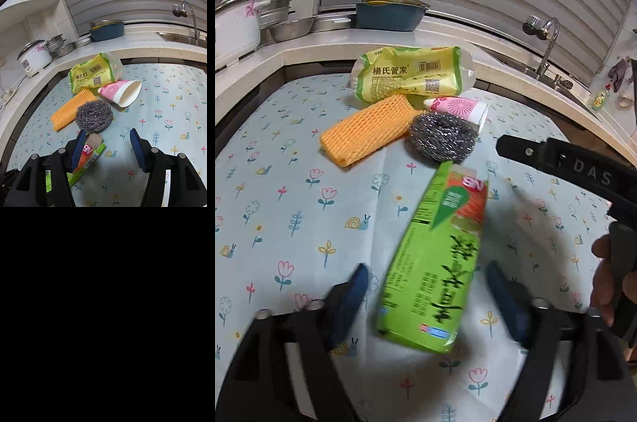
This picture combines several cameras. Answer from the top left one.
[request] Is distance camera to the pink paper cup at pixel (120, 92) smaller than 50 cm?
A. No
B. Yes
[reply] B
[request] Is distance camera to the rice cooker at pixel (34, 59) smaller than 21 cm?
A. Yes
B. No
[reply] B
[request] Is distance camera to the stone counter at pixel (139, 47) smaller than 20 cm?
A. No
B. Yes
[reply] A
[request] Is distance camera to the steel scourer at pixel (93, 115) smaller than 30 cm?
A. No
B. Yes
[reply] B
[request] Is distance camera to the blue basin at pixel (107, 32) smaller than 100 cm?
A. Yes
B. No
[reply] A
